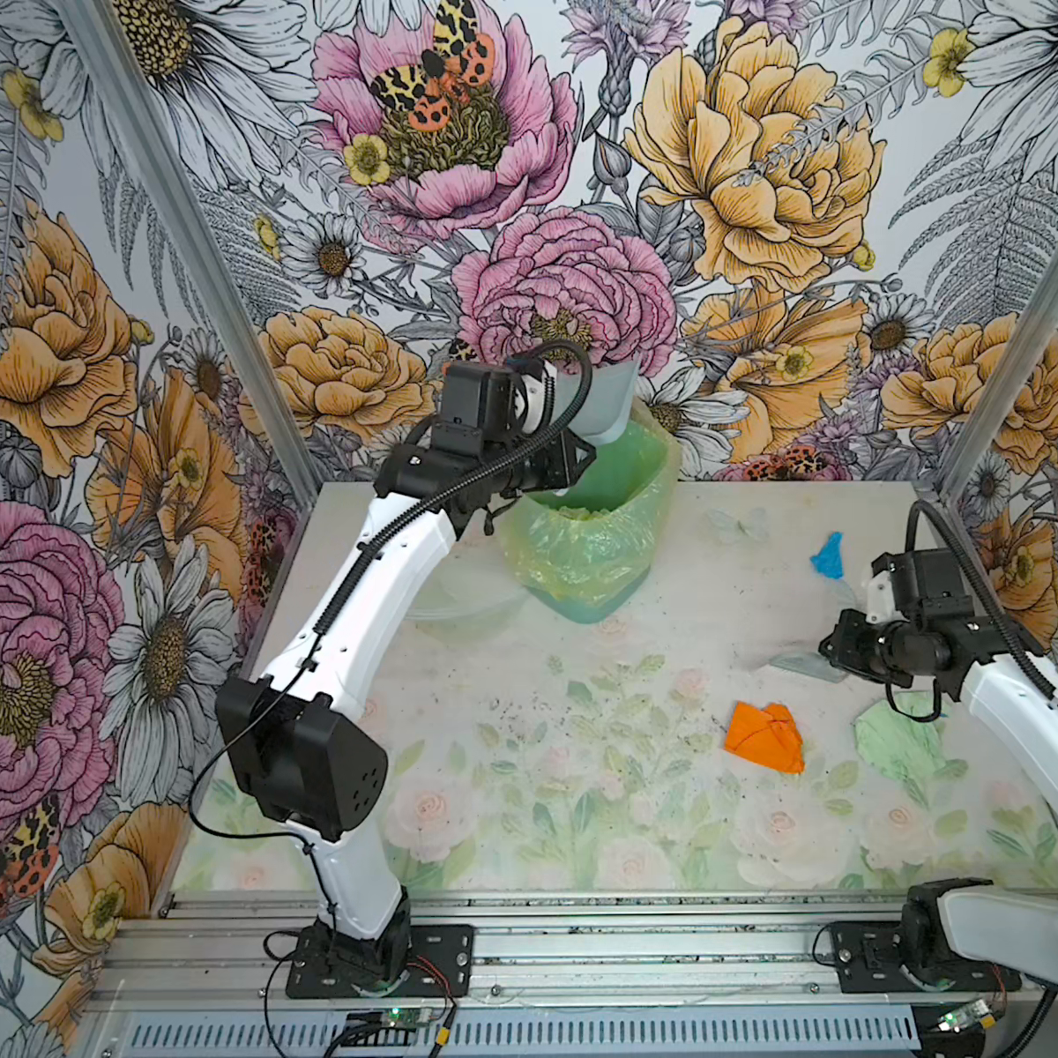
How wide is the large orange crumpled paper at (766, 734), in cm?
10.4
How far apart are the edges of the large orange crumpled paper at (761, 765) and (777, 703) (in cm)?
9.3
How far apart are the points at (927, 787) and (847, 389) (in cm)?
62.8
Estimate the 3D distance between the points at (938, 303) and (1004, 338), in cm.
14.0
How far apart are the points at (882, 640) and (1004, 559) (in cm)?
56.4
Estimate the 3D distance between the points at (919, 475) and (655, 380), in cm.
56.4
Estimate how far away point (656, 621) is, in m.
1.054
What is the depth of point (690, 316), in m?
1.012
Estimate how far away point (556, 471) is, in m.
0.697
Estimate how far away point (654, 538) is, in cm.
85.3
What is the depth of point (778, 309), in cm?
101.1
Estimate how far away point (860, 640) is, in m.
0.749
